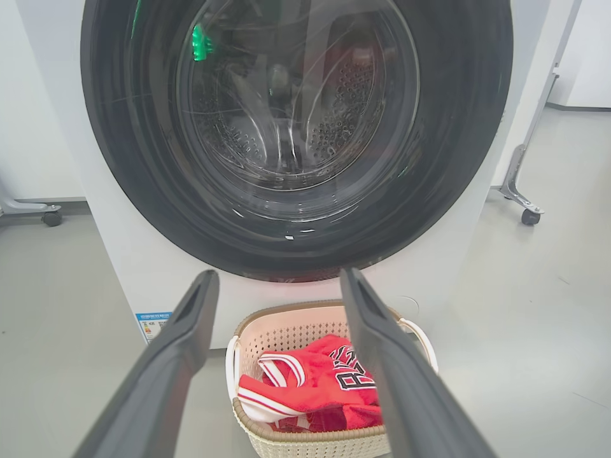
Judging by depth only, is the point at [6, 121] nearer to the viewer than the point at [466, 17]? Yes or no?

no

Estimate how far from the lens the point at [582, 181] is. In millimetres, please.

1406 mm

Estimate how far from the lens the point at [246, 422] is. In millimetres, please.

349 mm

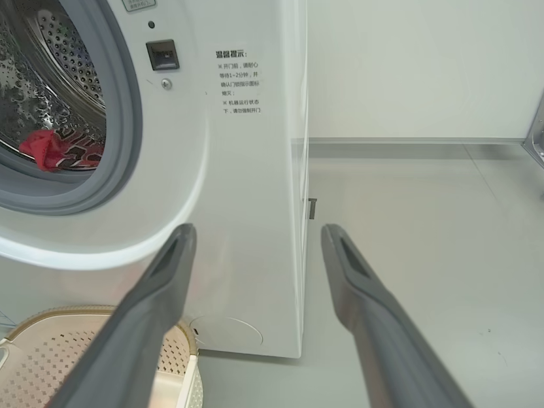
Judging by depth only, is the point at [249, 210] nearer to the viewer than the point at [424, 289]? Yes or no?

yes

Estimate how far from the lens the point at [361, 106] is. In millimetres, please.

816 mm

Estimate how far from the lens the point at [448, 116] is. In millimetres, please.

810 mm

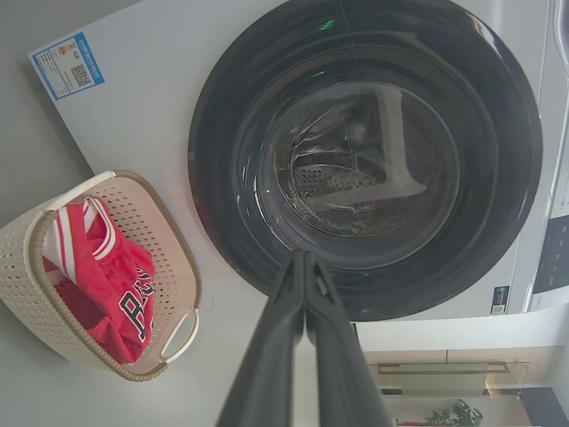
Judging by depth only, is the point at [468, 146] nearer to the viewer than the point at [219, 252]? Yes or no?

yes

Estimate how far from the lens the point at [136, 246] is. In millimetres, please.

479 mm

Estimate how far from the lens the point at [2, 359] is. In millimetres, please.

353 mm

